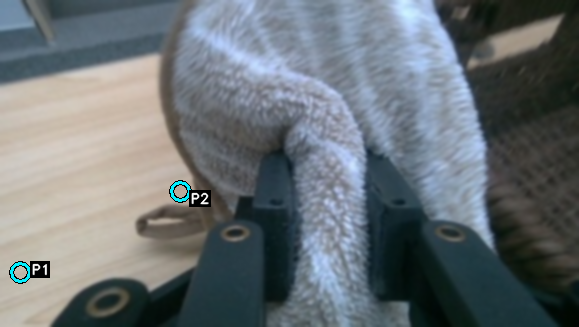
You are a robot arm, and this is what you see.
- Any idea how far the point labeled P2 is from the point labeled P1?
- Around 89 millimetres.
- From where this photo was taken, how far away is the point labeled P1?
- It's about 178 millimetres away.
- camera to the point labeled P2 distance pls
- I'd say 215 millimetres.
